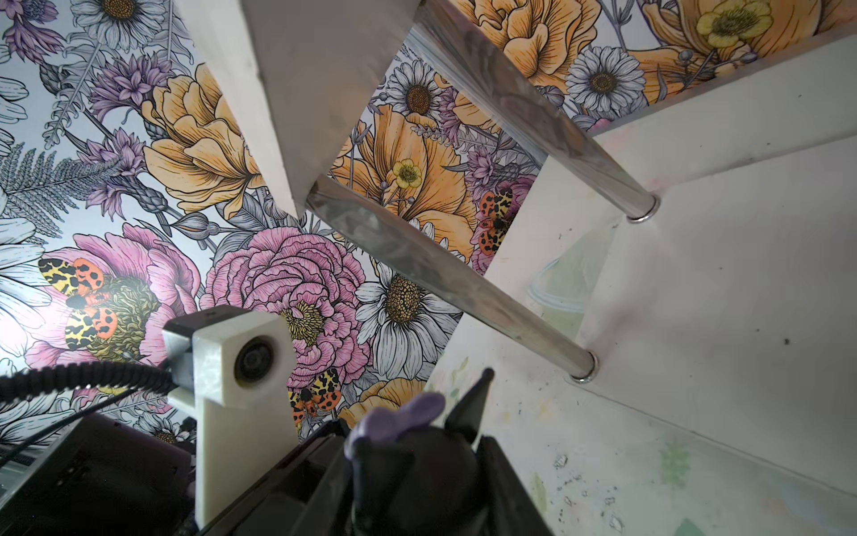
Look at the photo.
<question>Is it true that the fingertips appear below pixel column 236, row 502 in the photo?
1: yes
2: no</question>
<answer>2</answer>
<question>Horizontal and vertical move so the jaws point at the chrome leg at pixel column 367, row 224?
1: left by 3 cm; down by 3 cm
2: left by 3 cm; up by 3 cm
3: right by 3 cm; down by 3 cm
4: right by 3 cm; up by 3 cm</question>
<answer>2</answer>
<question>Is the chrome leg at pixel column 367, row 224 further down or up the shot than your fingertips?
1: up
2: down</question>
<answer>1</answer>
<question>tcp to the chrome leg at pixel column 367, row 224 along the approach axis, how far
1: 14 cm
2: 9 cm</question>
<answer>1</answer>
